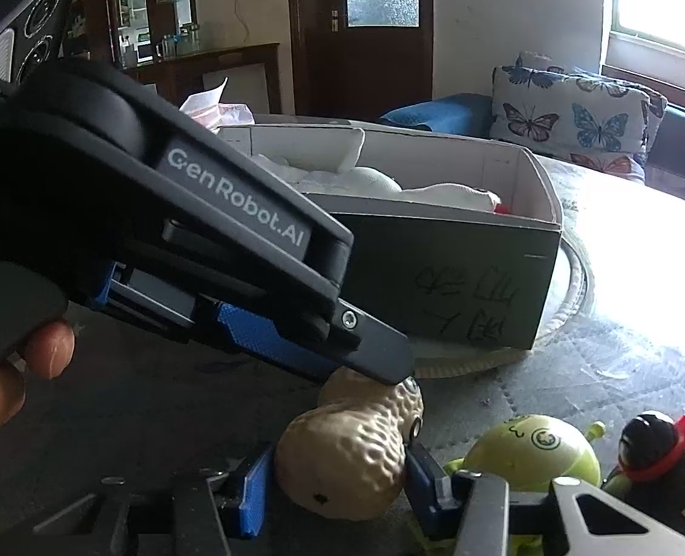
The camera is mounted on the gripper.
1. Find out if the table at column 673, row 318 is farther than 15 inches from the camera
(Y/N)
N
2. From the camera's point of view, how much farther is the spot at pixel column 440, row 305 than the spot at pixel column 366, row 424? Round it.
4 inches
